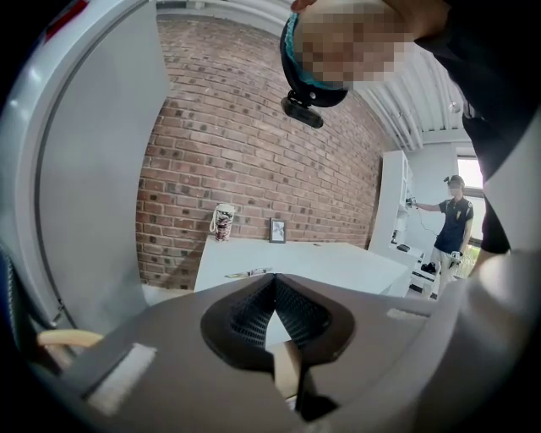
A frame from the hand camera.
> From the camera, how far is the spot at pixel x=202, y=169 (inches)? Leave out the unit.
22.9
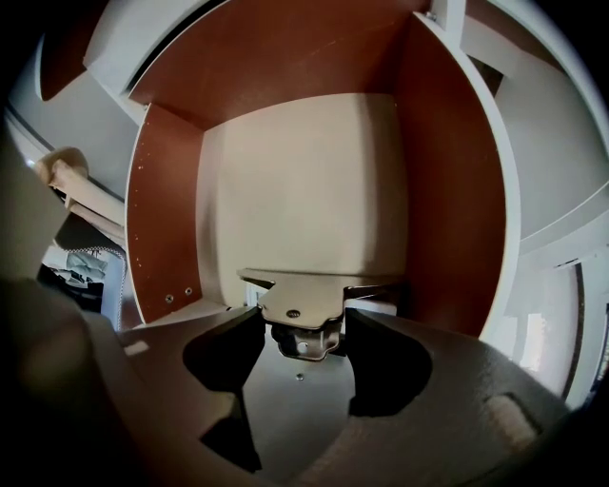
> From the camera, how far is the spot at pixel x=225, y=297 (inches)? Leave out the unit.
6.7
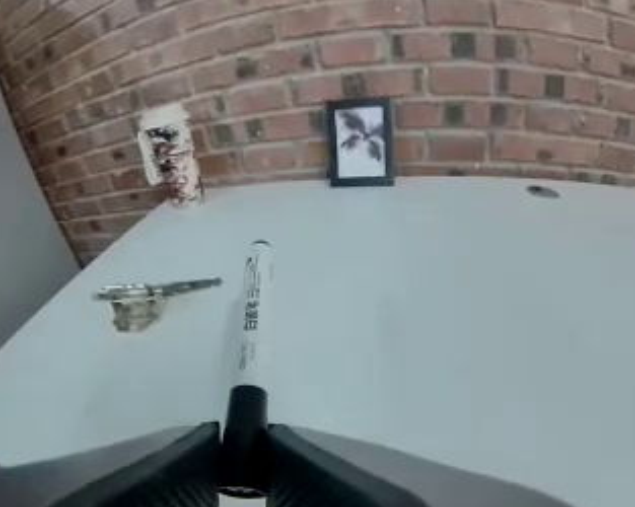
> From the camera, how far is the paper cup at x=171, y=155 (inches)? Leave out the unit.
18.7
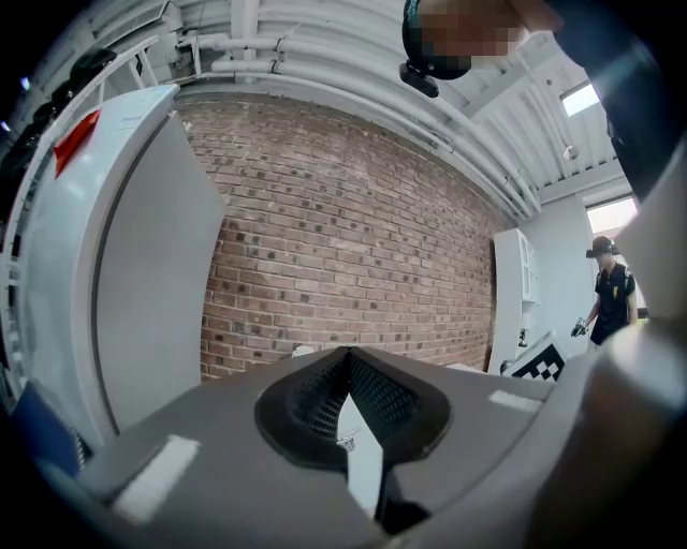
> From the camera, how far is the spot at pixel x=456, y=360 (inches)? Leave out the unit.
38.6
